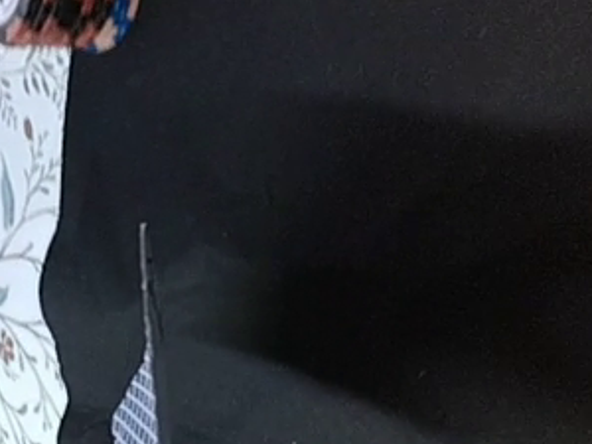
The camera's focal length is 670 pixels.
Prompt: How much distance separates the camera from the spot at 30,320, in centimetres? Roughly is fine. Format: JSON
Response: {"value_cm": 25}

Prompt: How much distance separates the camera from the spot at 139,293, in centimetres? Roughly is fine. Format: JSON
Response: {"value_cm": 19}

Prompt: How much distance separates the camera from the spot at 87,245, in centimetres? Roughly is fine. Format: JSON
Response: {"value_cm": 20}

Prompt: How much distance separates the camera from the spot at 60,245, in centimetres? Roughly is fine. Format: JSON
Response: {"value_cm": 21}

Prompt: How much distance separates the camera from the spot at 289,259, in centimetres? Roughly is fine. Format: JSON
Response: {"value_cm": 16}

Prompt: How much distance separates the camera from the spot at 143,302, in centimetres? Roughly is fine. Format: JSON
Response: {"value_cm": 19}

